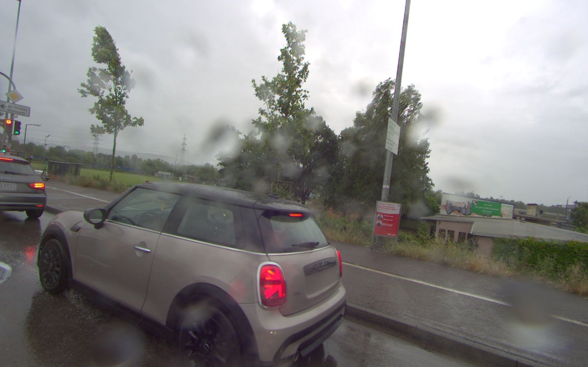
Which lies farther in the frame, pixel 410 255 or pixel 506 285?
pixel 410 255

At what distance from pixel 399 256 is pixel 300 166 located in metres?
40.1

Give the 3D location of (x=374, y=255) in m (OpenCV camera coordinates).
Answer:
(1.93, 1.50, 7.40)

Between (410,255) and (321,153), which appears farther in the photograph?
(321,153)

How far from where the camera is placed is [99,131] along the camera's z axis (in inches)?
680

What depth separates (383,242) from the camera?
817 centimetres

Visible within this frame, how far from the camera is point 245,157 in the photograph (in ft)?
140

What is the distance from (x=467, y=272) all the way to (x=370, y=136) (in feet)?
90.6

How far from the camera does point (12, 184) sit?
657 centimetres

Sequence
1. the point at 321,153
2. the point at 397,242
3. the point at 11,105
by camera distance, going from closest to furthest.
the point at 397,242 < the point at 11,105 < the point at 321,153

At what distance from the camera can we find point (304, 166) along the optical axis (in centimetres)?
4211

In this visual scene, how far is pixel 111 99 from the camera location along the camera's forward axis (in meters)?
17.5

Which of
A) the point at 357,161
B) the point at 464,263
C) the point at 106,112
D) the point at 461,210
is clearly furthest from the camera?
the point at 461,210

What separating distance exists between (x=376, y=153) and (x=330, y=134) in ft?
21.7

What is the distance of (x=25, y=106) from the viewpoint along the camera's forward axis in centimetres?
1871

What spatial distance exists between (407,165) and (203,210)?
3633cm

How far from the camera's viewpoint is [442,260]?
7.29m

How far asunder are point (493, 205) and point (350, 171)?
92.4 ft

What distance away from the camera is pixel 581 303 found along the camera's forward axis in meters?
5.34

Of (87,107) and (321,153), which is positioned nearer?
(87,107)

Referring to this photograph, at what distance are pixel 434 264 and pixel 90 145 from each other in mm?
22615

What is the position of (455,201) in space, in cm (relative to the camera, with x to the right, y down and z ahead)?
(2698, 163, 5080)

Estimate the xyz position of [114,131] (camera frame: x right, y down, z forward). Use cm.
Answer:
(-1022, -325, 1711)
